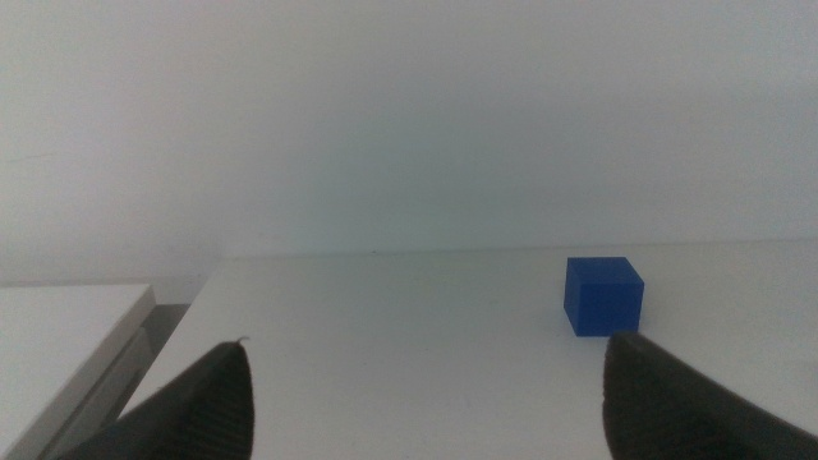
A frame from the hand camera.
required jaw opening for the blue cube = 6.0 centimetres
